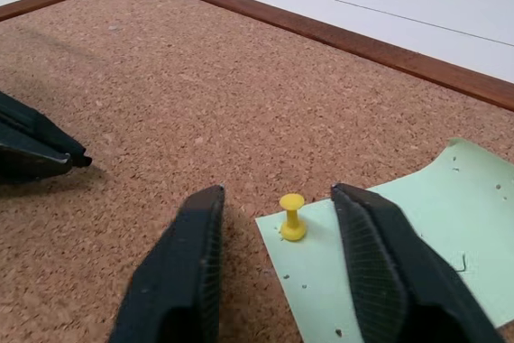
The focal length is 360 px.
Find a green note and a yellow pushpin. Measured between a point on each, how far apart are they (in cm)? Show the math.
Green note: pixel (428, 227), depth ≈ 10.2 cm
Yellow pushpin: pixel (292, 215), depth ≈ 9.7 cm
Offset in the image plane ≈ 4.0 cm
Depth offset = 10.2 - 9.7 = 0.5 cm
Distance = √(offset in the image plane² + depth offset²) = √(4.0² + 0.5²) = 4.0 cm
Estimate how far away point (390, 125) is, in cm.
13.6
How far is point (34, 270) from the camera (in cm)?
9.6
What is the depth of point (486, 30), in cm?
22.0
